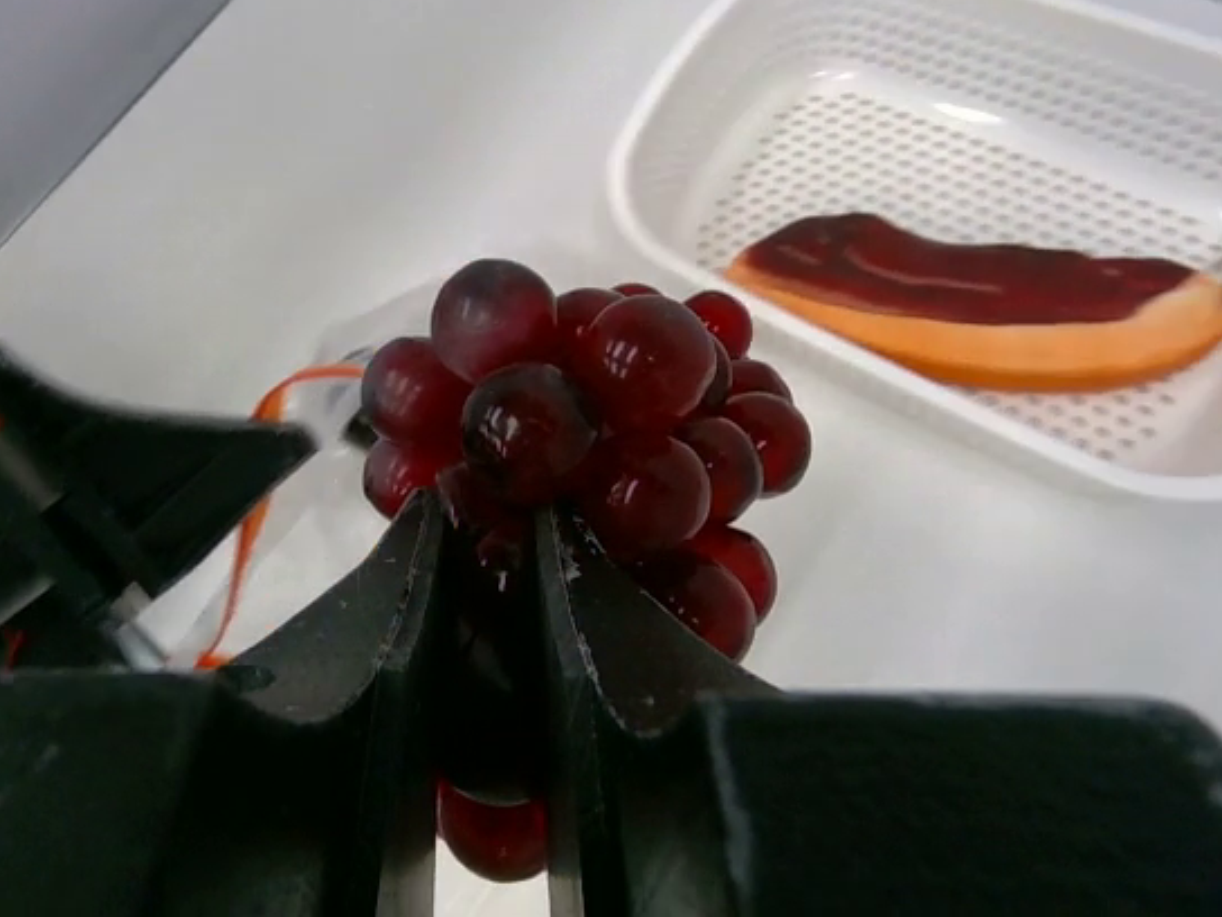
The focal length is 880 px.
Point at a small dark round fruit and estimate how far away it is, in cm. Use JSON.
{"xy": [773, 423], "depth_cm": 15.6}
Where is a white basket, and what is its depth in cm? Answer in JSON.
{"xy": [962, 106], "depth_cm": 53.6}
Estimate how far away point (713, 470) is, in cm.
13.8
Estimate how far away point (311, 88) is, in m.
0.68
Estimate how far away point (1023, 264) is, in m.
0.47
